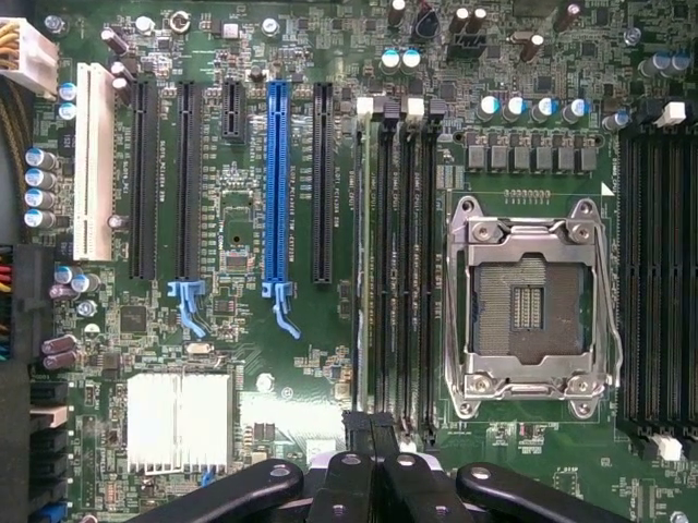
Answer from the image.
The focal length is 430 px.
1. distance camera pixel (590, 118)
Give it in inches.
Pixel (590, 118) sits about 7.9 inches away.
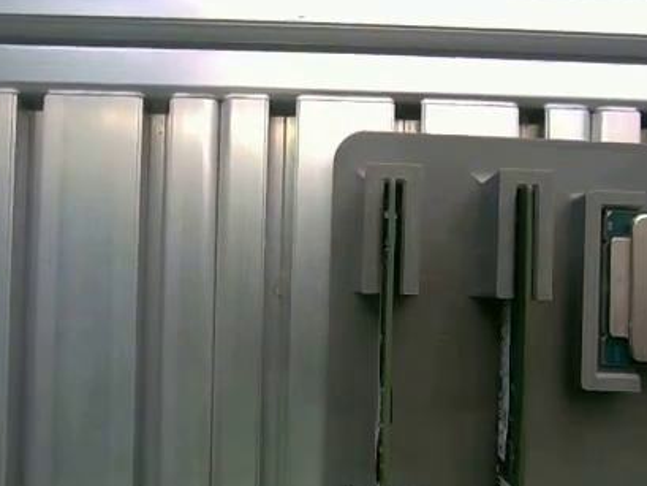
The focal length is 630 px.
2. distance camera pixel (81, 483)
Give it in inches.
Pixel (81, 483) sits about 7.6 inches away.
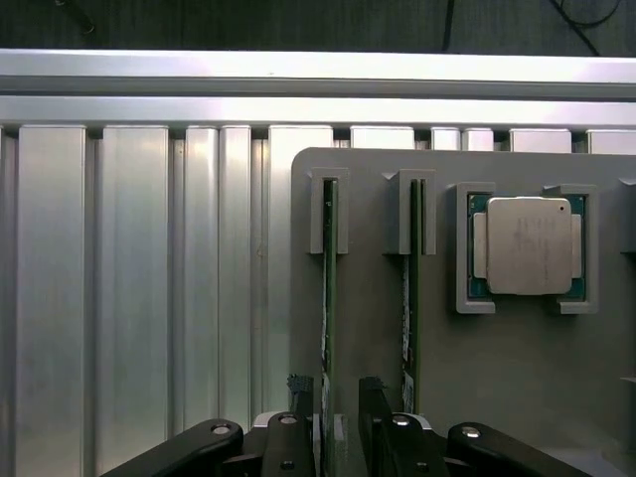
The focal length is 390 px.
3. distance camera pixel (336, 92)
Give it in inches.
Pixel (336, 92) sits about 7.7 inches away.
